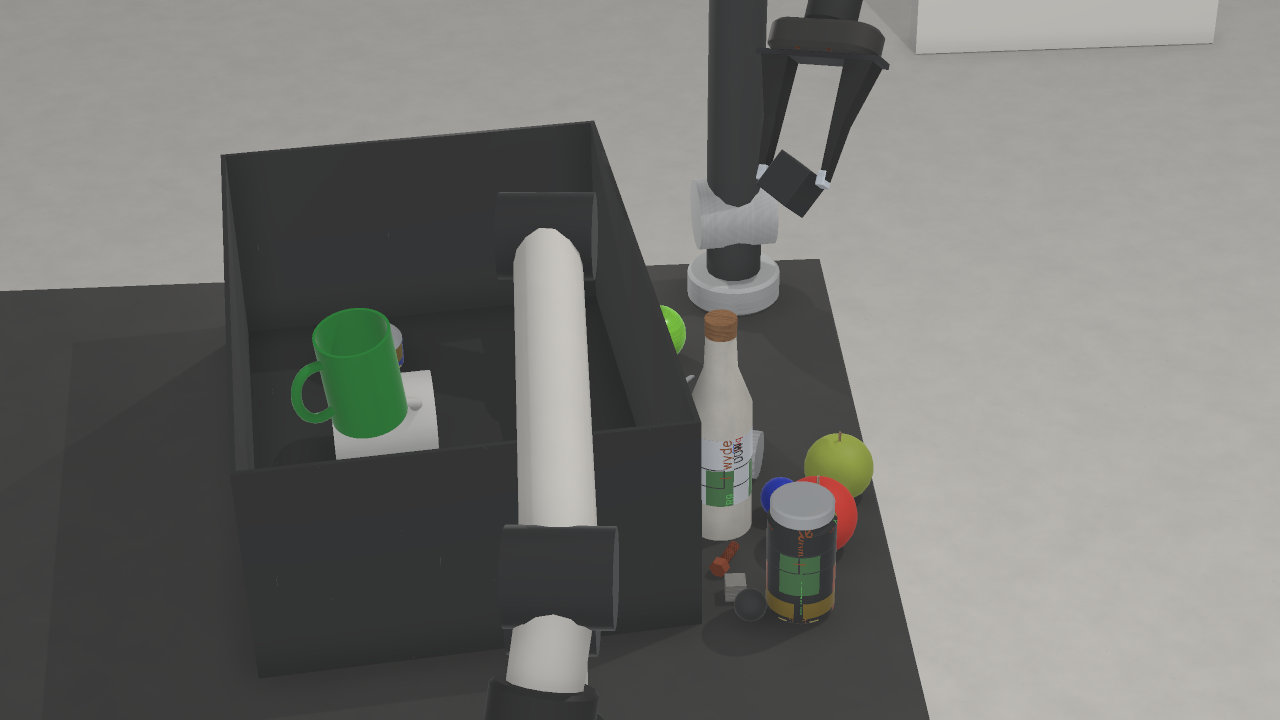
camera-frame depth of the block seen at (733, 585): 2.04 m
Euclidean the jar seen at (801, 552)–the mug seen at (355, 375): 0.45 m
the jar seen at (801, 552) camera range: 1.97 m
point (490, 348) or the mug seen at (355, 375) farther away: point (490, 348)
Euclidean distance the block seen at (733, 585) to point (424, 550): 0.30 m
